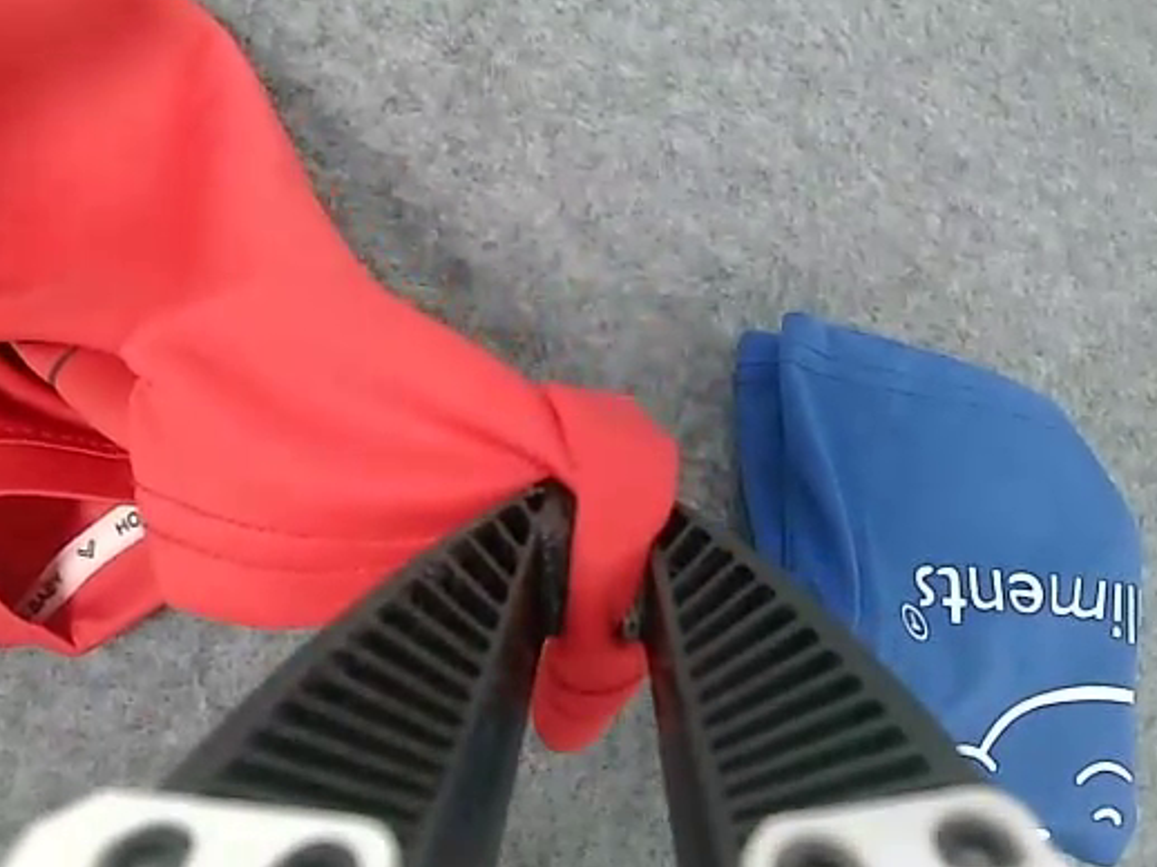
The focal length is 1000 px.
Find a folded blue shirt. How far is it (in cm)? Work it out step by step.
Location: (954, 519)
Opposite edges: (759, 331), (1136, 704)
Span in the image = sqrt((1136 - 759)**2 + (704 - 331)**2) = 530 px
Actual span ~ 17.6 cm
Distance = focal length * actual span / span in the image = 1000 * 17.6 / 530 = 33.2 cm
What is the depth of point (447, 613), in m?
0.103
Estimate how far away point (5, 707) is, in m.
0.256
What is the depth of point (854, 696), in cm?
9.4
